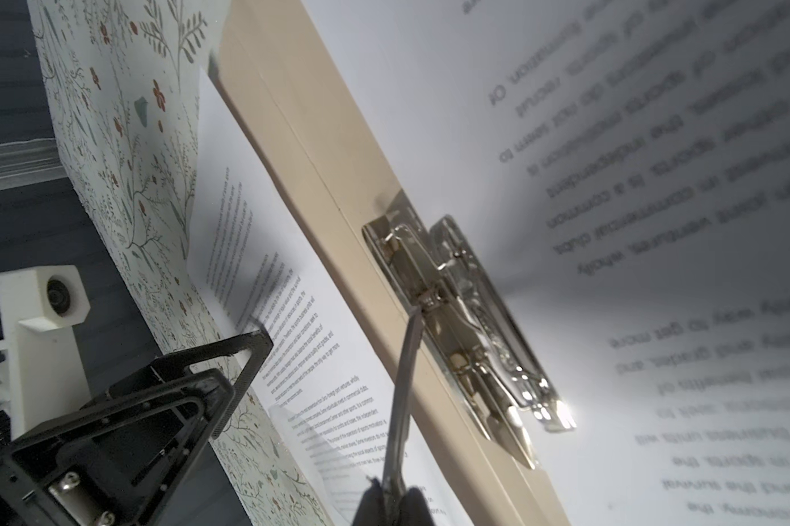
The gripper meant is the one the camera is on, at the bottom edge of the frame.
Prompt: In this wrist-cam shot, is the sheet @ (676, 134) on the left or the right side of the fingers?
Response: right

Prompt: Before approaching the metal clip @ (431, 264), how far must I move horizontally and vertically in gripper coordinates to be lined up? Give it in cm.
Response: 1.4 cm right, 3.7 cm up

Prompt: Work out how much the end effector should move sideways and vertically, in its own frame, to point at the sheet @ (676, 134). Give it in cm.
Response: 5.6 cm right, 8.0 cm up

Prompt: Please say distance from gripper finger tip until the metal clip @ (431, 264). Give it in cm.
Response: 7.1 cm

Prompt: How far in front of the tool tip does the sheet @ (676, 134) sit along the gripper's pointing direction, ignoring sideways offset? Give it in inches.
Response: 0.7 in

